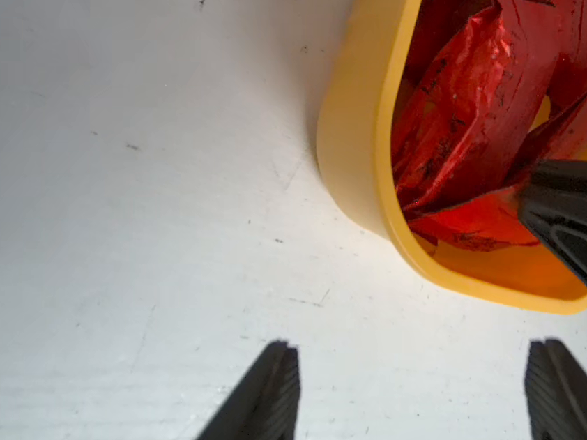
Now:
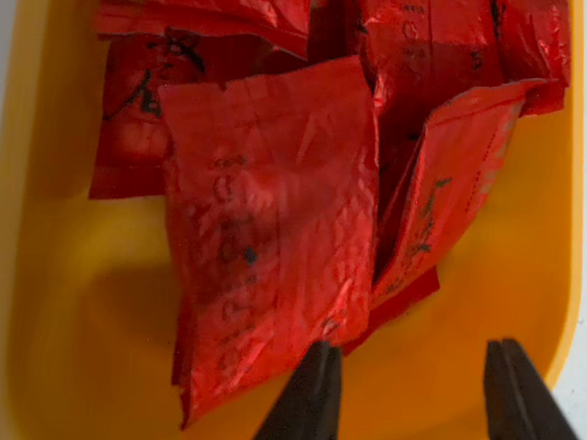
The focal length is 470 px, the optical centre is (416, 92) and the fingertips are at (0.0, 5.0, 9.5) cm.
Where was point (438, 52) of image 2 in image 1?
[581, 38]
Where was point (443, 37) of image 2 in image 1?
[584, 30]
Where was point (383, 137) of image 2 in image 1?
[555, 73]
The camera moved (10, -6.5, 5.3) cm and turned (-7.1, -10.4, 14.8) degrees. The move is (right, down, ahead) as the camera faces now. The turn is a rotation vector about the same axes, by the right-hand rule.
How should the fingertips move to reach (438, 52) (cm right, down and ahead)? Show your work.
Match in image 1: (581, 38)
Lens distortion: small
With the camera's turn undone = (581, 38) rotated by (7.1, 10.4, -14.8) degrees = (660, -86)
Shift in x = 660 - 438 = 222 px
Pixels from centre = 660 - 416 = 244 px
Depth = (focal length * move right - pixels from centre * move ahead) / shift = (470 * 10 - 244 * 5.3) / 222 = (4700 - 1293.2) / 222 = 3406.8 / 222 = 15.3 cm
Right of the camera = (x - centre x) * depth / focal length = (438 - 416) * 15.3 / 470 = 0.7 cm
Down from the camera = (y - centre y) * depth / focal length = (52 - 92) * 15.3 / 470 = -1.3 cm
Offset = (right, down, depth) - fingertips = (0.7, -1.3, 15.3) - (0.0, 5.0, 9.5) = (0.7, -6.3, 5.8) cm
Between the fingers? no
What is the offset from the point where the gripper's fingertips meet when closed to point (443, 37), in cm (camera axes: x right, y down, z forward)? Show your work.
Match in image 1: (584, 30)
Lens distortion: small
With the camera's turn undone = (584, 30) rotated by (7.1, 10.4, -14.8) degrees = (662, -96)
Shift in x = 662 - 443 = 219 px
Pixels from centre = 662 - 416 = 246 px
Depth = (focal length * move right - pixels from centre * move ahead) / shift = (470 * 10 - 246 * 5.3) / 219 = (4700 - 1303.8) / 219 = 3396.2 / 219 = 15.5 cm
Right of the camera = (x - centre x) * depth / focal length = (443 - 416) * 15.5 / 470 = 0.9 cm
Down from the camera = (y - centre y) * depth / focal length = (37 - 92) * 15.5 / 470 = -1.8 cm
Offset = (right, down, depth) - fingertips = (0.9, -1.8, 15.5) - (0.0, 5.0, 9.5) = (0.9, -6.8, 6.0) cm
Between the fingers? no
